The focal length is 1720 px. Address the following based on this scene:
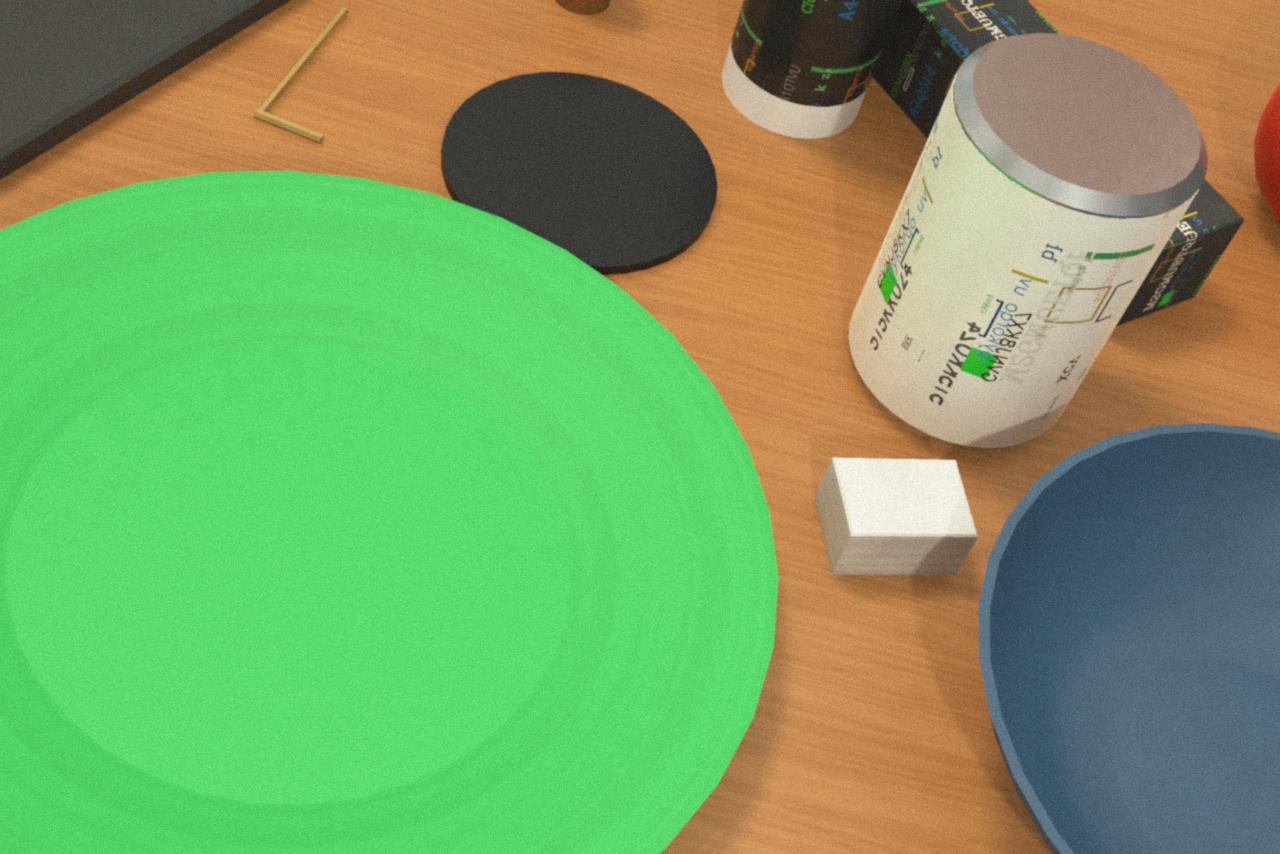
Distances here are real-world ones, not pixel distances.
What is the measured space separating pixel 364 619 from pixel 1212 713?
0.24m

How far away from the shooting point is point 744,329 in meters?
0.55

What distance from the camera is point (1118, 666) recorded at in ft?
1.61

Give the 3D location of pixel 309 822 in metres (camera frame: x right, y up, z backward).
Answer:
(-0.079, -0.095, -0.413)

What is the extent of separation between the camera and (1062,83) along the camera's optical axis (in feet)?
1.58

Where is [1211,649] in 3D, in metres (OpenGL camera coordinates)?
(0.167, -0.065, -0.502)

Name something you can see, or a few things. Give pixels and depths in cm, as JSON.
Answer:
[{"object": "can", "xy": [1023, 237], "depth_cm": 46.7}, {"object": "block", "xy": [894, 517], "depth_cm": 48.8}]

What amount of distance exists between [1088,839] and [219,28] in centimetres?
37.7

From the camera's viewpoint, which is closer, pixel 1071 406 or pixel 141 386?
pixel 141 386

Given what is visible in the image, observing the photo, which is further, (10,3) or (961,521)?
(10,3)

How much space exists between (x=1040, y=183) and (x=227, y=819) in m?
0.26

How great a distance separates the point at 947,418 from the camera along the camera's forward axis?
525mm

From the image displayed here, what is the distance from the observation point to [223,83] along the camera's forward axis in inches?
22.65

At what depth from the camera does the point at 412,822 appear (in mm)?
416

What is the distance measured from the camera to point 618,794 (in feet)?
1.38

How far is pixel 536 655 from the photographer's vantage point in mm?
456

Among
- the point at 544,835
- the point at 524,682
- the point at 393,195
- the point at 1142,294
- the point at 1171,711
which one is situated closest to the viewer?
the point at 544,835

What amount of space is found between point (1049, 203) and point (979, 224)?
23mm
